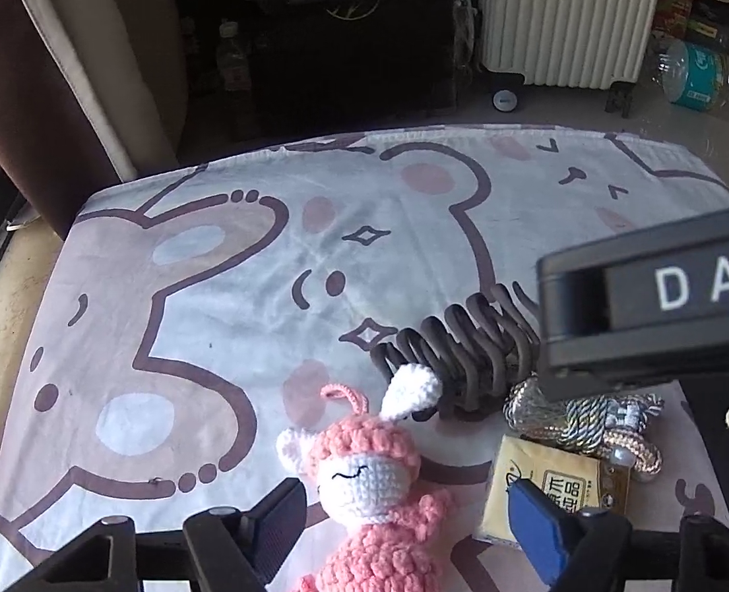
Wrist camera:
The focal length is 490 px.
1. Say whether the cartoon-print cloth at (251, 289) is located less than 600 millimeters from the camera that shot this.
yes
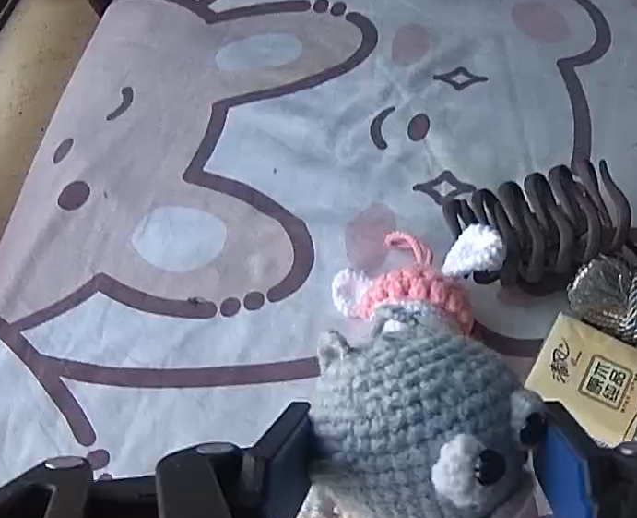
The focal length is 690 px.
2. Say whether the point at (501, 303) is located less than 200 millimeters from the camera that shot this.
no
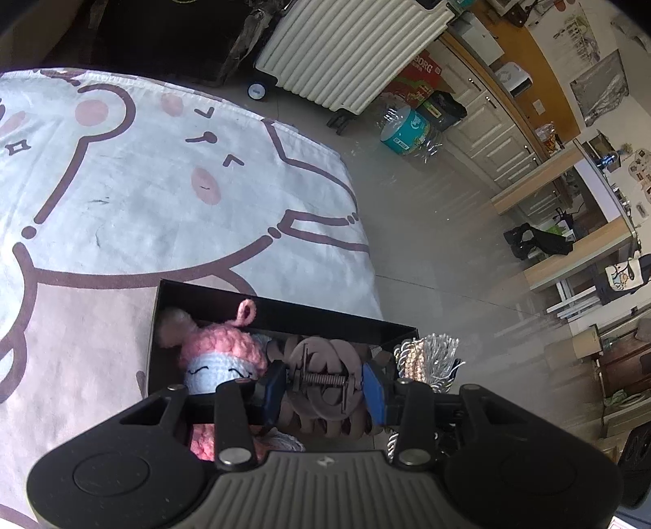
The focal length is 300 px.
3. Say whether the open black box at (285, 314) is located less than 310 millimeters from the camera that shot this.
yes
